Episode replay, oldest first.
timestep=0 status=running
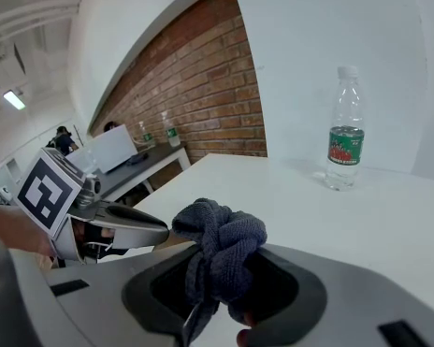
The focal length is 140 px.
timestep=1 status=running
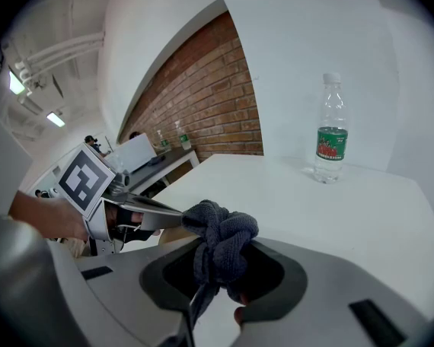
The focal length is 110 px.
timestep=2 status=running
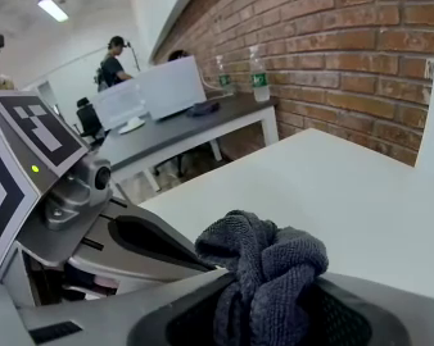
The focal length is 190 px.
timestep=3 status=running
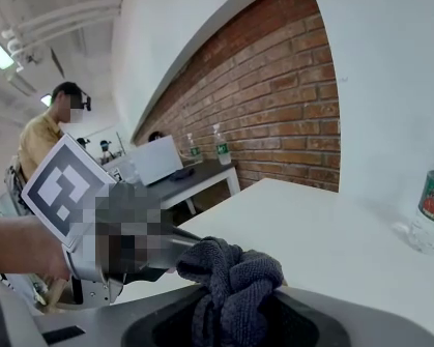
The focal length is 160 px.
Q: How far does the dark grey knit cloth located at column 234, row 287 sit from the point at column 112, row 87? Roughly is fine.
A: Best guess: 4.77 m.
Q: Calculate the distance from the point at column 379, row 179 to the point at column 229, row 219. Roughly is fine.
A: ~0.35 m
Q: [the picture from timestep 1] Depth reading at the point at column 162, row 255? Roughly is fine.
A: 0.06 m, roughly.
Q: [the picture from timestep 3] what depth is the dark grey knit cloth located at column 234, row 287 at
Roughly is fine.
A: I'd estimate 0.08 m.
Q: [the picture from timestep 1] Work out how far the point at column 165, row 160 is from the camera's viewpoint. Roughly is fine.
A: Depth: 0.83 m.
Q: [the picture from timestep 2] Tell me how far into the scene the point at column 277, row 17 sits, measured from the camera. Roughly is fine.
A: I'd say 0.55 m.
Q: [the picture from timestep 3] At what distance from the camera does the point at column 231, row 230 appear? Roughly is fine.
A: I'd say 0.31 m.
